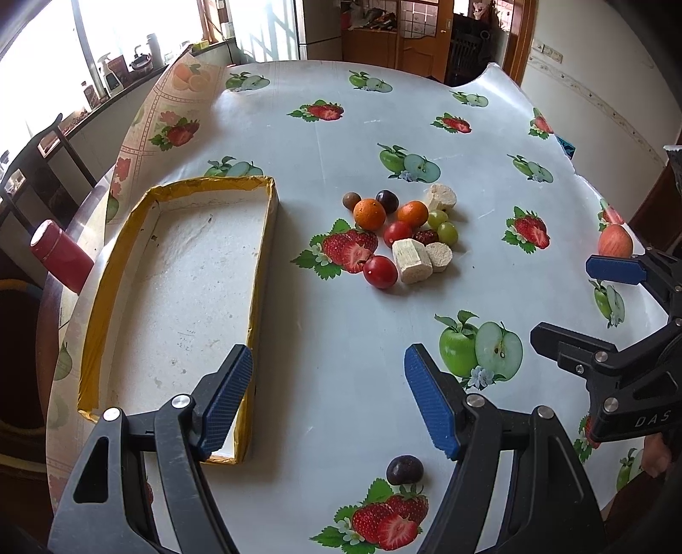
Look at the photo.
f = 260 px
the spot at <307, 121> depth from viewpoint = 36cm
camera-to-spot at <273, 281> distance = 26cm
the spot at <292, 119> distance to camera = 36cm
